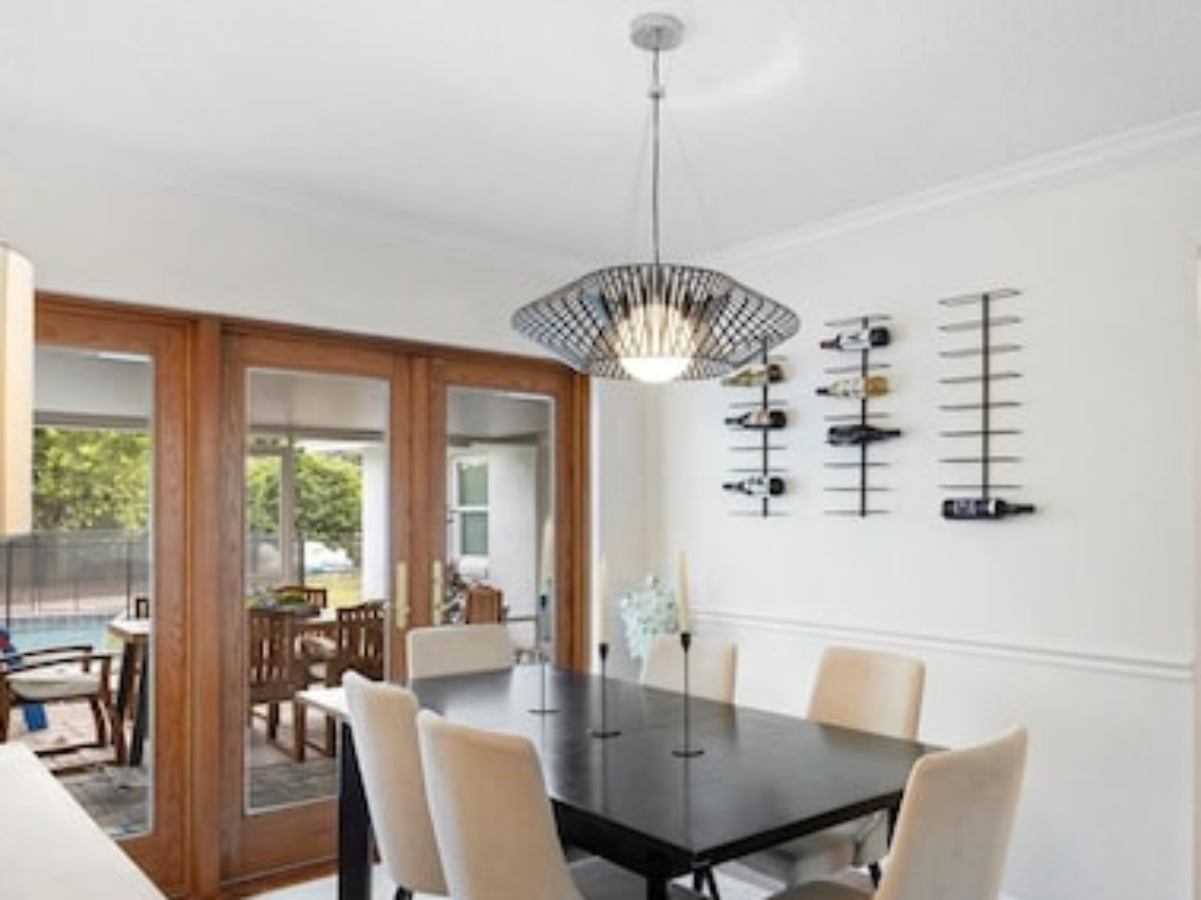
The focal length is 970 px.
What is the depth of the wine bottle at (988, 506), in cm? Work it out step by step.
Edges: (940, 510), (1036, 507)
True size ~ 34.3 cm
Size in pixels = sqrt((1036 - 940)**2 + (510 - 507)**2) = 96 px
Distance = focal length * true size / size in pixels = 970 * 34.3 / 96 = 346.6 cm
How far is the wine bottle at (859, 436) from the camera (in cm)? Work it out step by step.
Edges: (825, 438), (902, 432)
True size ~ 30.9 cm
Size in pixels = sqrt((902 - 825)**2 + (438 - 432)**2) = 77 px
Distance = focal length * true size / size in pixels = 970 * 30.9 / 77 = 389.3 cm
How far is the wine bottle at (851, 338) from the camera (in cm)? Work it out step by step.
Edges: (819, 342), (892, 339)
True size ~ 29.2 cm
Size in pixels = sqrt((892 - 819)**2 + (342 - 339)**2) = 73 px
Distance = focal length * true size / size in pixels = 970 * 29.2 / 73 = 388.0 cm
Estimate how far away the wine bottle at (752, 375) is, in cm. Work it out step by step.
Edges: (721, 382), (784, 371)
True size ~ 28.3 cm
Size in pixels = sqrt((784 - 721)**2 + (382 - 371)**2) = 64 px
Distance = focal length * true size / size in pixels = 970 * 28.3 / 64 = 428.9 cm
